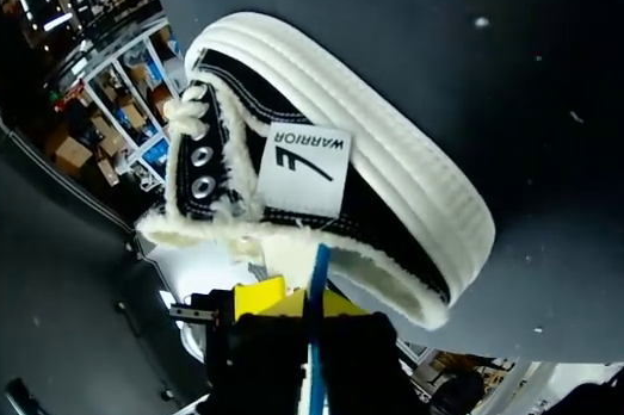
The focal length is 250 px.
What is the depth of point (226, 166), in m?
0.106
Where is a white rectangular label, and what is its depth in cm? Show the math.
Position in the image: (306, 160)
Edges: (296, 212), (311, 126)
Size in the image = sqrt((311 - 296)**2 + (212 - 126)**2) = 87 px
Actual size ~ 3.5 cm
Depth = focal length * actual size / size in the image = 250 * 3.5 / 87 = 10.1 cm
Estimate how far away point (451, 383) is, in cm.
147.7
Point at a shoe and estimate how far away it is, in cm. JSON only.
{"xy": [411, 234], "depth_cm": 8.9}
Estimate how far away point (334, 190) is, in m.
0.095
